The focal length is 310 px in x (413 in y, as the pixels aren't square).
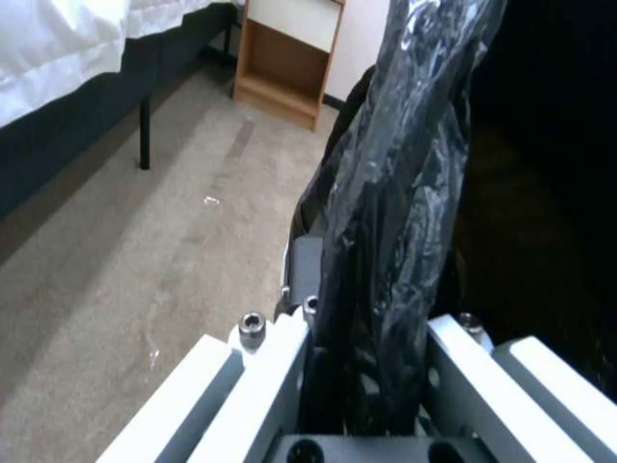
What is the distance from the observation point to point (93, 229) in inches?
28.19

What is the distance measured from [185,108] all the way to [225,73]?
1.602 ft

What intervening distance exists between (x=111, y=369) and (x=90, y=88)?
366mm

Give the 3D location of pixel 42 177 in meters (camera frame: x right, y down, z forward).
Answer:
(-0.403, -0.061, 0.472)

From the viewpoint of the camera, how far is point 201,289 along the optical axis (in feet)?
2.339

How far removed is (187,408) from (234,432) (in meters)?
0.013

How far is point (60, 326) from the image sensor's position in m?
0.557

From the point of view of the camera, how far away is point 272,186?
3.560 feet

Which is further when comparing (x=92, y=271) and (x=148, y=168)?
(x=148, y=168)

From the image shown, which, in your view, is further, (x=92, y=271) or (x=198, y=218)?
(x=198, y=218)

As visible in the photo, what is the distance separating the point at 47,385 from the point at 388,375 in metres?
0.625

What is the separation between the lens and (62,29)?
14.25 inches

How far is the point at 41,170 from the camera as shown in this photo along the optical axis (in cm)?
46.3

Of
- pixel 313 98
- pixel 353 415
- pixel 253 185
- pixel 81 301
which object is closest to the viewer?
pixel 353 415

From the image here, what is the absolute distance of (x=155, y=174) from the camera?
0.919 metres

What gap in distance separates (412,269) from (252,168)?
1.081m

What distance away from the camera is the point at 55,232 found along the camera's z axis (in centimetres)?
67.6

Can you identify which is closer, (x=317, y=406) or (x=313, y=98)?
(x=317, y=406)

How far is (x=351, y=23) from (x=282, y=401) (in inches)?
71.62

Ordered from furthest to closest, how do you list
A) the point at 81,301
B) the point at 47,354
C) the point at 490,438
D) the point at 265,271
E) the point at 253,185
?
the point at 253,185 → the point at 265,271 → the point at 81,301 → the point at 47,354 → the point at 490,438

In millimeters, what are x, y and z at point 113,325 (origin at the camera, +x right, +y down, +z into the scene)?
(-369, 135, 592)

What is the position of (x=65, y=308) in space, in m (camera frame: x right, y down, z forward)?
(-0.453, 0.109, 0.581)

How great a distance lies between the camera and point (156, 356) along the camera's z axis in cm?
58.2
